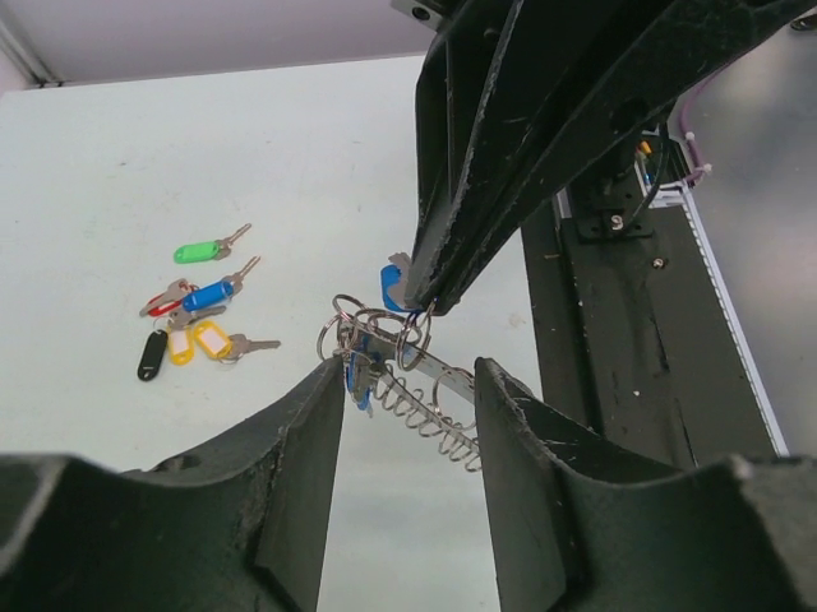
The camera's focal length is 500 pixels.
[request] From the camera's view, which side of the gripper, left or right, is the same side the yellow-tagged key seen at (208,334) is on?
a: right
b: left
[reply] b: left
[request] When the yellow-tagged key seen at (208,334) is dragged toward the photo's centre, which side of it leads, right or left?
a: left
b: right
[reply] b: right
